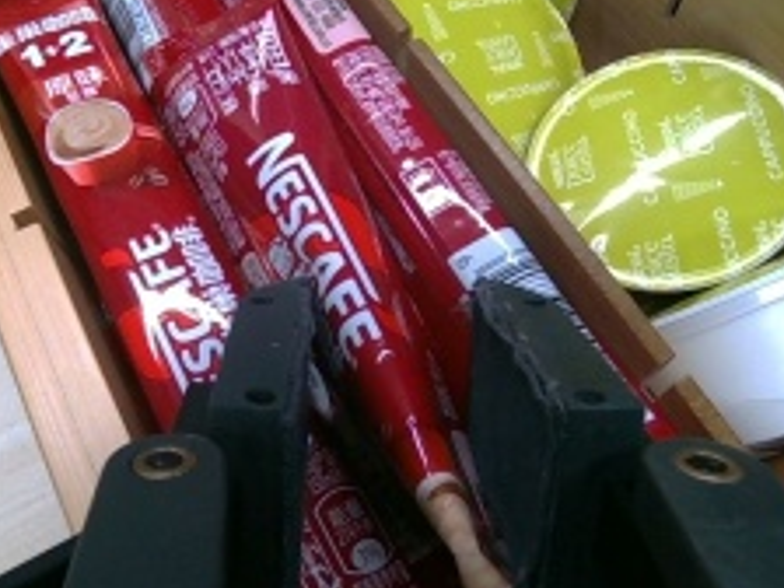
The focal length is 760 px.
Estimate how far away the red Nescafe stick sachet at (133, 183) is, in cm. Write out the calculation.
Real size ~ 2.1 cm
Endpoints: (67, 215), (178, 162)
Apparent size = sqrt((178 - 67)**2 + (215 - 162)**2) = 123 px
Depth = focal length * real size / apparent size = 760 * 2.1 / 123 = 13.0 cm
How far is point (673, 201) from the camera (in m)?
0.144
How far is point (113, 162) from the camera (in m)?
0.130
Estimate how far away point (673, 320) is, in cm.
12.9
